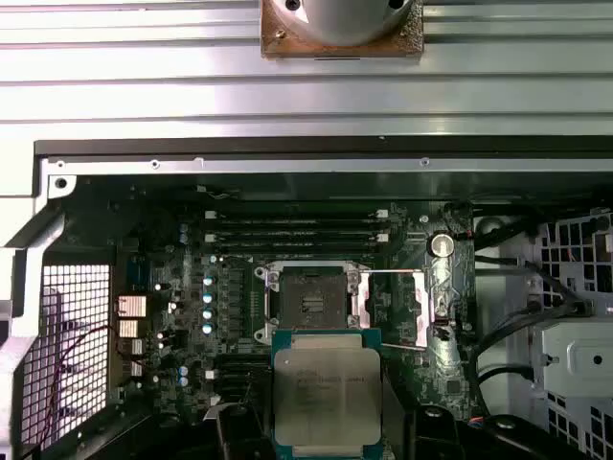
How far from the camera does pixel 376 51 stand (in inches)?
14.14

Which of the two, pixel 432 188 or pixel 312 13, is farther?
pixel 312 13

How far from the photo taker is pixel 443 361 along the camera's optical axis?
1.081 feet

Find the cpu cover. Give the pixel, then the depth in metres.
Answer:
(423,311), 0.287 metres

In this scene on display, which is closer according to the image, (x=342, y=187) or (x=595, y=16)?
(x=342, y=187)

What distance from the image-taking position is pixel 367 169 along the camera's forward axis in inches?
7.55

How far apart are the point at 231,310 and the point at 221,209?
8.9cm

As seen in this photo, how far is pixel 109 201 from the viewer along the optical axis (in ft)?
0.83

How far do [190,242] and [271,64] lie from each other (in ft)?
0.61

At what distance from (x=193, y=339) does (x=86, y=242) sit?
13.2 centimetres

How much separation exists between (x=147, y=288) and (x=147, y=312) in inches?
1.14

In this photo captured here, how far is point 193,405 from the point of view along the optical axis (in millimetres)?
331

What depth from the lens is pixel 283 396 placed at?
0.15 meters

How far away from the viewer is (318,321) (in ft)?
1.08

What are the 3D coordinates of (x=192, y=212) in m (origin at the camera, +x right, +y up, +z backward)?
(-0.102, 0.020, -0.344)

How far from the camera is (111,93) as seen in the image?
1.200 ft

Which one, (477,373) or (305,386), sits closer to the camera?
(305,386)

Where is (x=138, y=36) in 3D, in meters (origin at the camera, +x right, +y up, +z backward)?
(-0.163, 0.193, -0.368)
